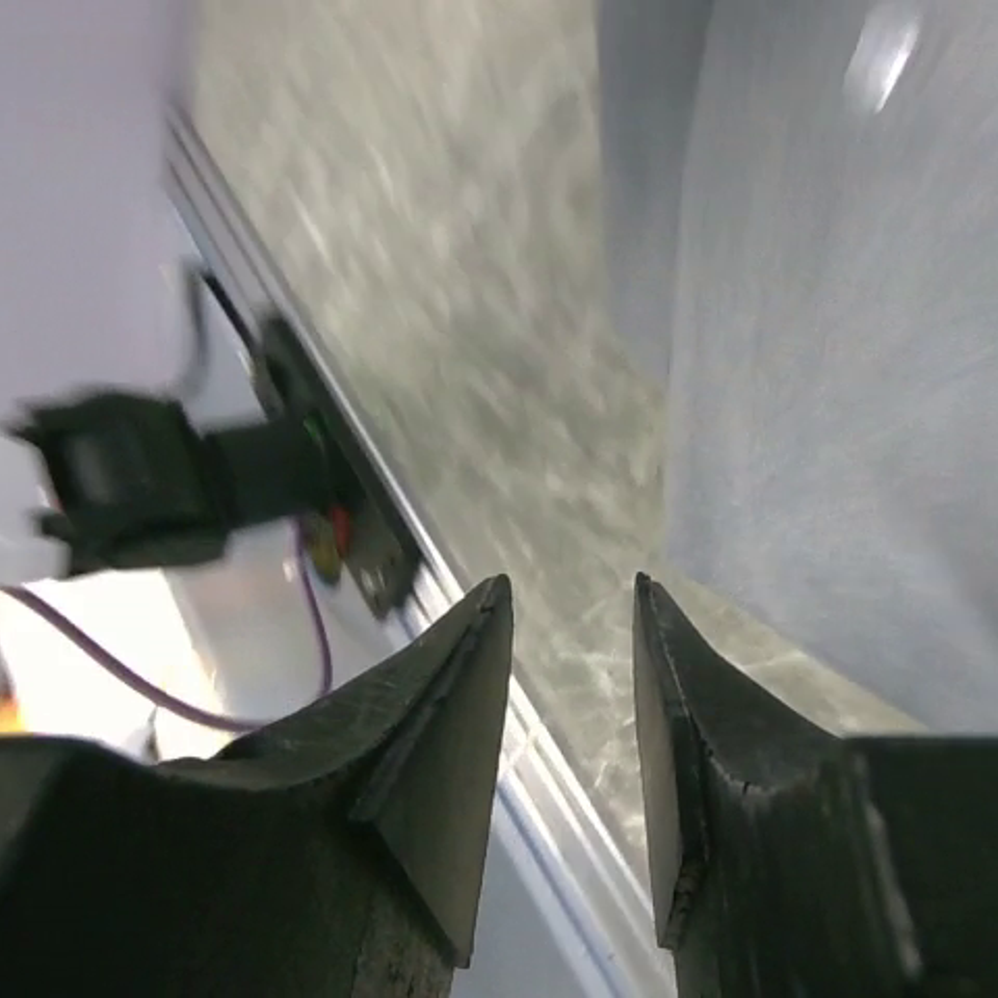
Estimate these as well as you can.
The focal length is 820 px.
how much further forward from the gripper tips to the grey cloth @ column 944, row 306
71 millimetres along the approach axis.
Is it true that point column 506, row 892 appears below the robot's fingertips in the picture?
Yes.
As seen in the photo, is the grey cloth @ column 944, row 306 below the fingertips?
No.
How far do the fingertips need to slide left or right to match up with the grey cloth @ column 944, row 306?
My estimate is 84 millimetres right.
